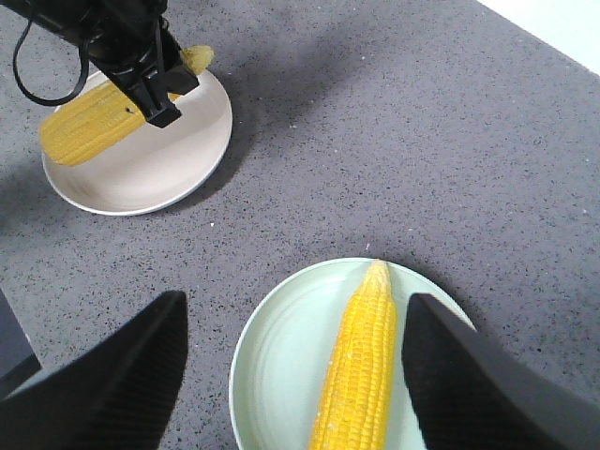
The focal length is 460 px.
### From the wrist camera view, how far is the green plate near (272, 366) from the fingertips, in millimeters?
I'd put it at 264 millimeters.

